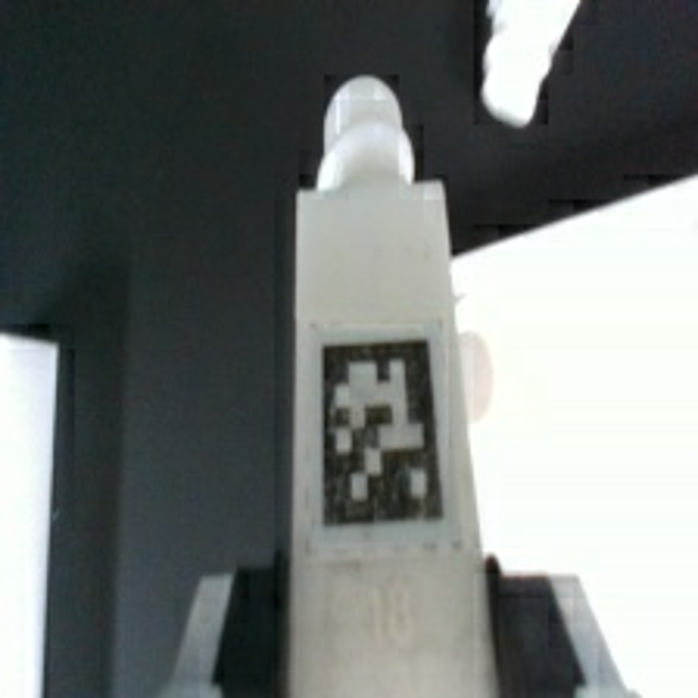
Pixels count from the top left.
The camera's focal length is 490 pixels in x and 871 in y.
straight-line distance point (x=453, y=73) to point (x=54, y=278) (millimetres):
183
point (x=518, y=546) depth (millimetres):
203
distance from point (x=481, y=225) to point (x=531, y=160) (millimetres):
26
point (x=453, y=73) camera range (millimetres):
214
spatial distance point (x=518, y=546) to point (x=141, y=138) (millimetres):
190
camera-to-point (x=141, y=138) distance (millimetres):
220
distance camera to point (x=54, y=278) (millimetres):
219
